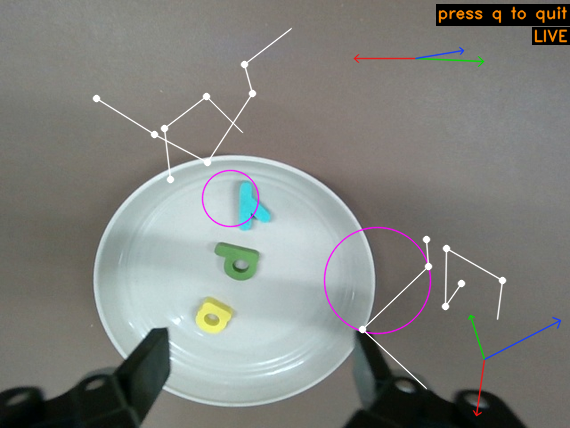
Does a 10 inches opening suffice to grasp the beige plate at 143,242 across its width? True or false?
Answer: true
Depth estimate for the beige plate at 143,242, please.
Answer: 9.7 inches or so.
